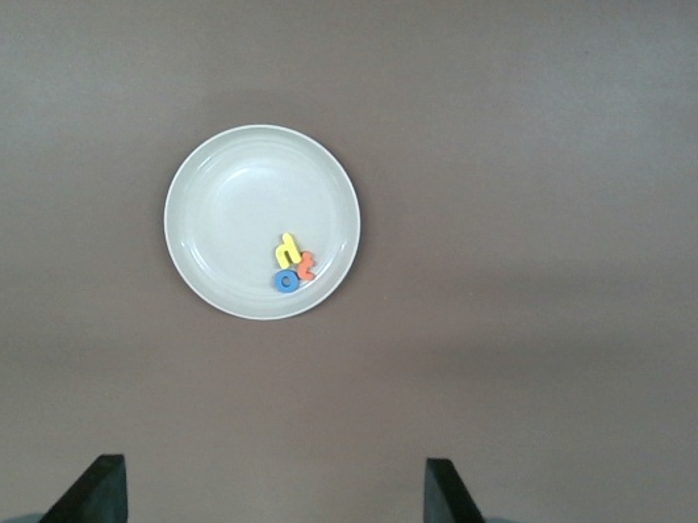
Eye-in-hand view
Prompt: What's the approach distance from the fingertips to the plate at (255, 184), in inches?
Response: 14.8

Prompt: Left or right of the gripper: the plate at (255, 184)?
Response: left

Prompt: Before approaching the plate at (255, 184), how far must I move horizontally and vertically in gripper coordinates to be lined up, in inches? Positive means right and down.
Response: (-1.8, -4.7)

